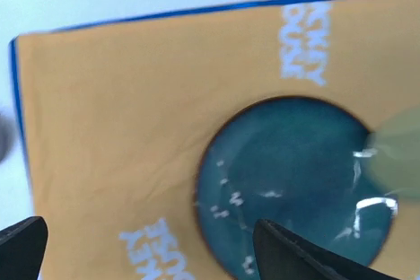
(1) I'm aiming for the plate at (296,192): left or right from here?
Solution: Right.
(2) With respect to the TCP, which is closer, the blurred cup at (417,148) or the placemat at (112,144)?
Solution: The placemat.
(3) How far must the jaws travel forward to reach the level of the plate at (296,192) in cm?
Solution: ~15.5 centimeters.
